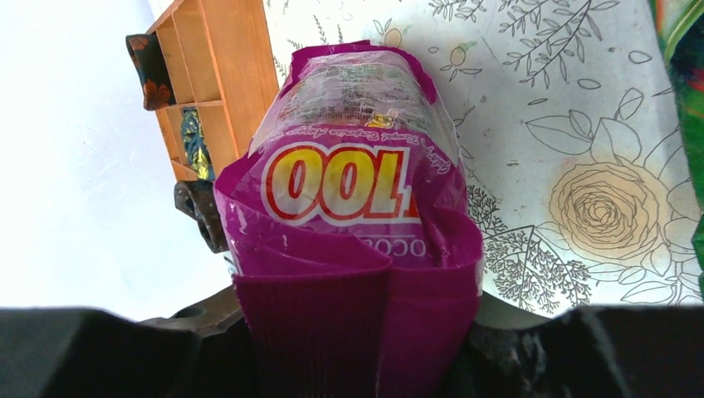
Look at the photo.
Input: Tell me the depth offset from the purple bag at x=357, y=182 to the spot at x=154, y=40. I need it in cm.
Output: 31.3 cm
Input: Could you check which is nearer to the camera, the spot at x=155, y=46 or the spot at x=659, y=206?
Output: The spot at x=659, y=206
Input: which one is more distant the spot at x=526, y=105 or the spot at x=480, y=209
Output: The spot at x=480, y=209
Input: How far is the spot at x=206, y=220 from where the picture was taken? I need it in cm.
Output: 38.0 cm
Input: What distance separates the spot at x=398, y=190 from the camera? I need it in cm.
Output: 7.6 cm
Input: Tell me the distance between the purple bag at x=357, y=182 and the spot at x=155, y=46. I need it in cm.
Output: 41.7 cm
